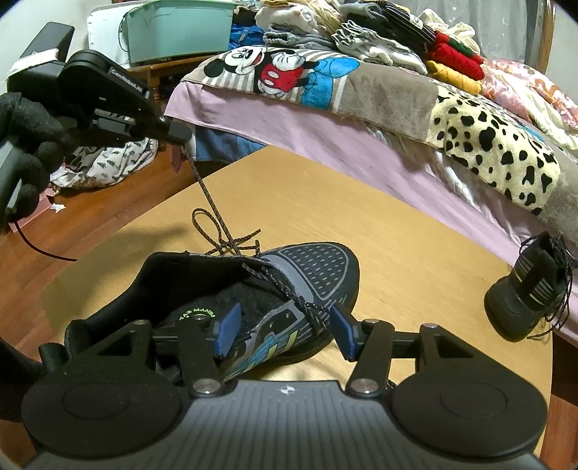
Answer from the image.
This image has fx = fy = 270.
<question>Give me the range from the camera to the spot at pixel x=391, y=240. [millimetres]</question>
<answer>roughly 358 millimetres</answer>
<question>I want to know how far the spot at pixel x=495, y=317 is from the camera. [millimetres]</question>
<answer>roughly 265 millimetres</answer>
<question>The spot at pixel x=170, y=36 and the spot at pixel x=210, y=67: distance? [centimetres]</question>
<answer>roughly 59.7 centimetres</answer>
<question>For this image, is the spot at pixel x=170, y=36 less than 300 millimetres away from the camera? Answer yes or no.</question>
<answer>no</answer>
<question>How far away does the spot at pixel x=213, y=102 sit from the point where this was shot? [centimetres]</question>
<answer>roughly 58.0 centimetres</answer>
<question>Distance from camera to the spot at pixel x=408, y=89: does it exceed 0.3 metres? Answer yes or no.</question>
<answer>yes</answer>
